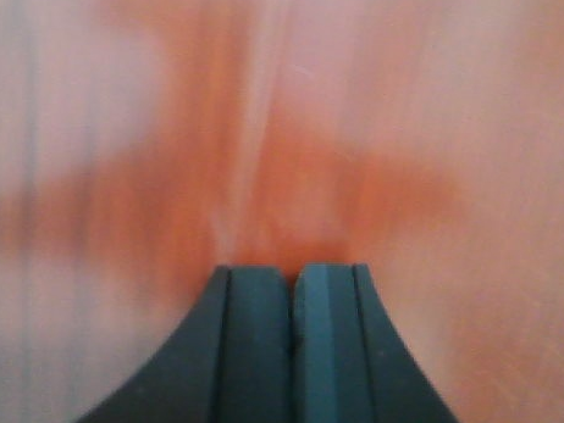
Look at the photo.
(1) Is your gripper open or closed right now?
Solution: Closed, or very nearly.
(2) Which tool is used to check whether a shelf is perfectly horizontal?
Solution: A spirit level.
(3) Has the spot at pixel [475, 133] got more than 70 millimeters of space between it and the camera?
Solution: Yes
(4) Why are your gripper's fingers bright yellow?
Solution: They aren't yellow; the fingers are a dark blue-grey.
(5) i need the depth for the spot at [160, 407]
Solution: Around 72 millimeters
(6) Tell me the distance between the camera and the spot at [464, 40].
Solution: Around 116 millimeters
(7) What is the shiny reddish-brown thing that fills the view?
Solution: It is a glossy, wood-like surface with blurry pale reflections on it.
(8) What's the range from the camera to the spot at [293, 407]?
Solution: Around 81 millimeters
